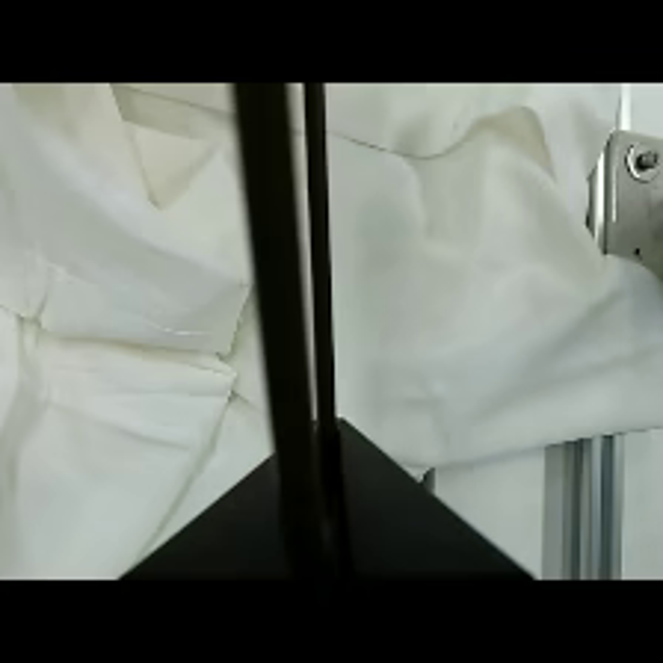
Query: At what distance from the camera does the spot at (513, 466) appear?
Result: 33.8 centimetres
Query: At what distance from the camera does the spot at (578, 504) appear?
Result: 34.8 centimetres
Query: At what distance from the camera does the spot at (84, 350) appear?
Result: 27.9 centimetres
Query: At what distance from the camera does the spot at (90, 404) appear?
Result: 27.8 centimetres
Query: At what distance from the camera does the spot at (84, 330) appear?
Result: 27.8 centimetres
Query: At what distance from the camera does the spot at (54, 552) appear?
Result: 27.0 centimetres
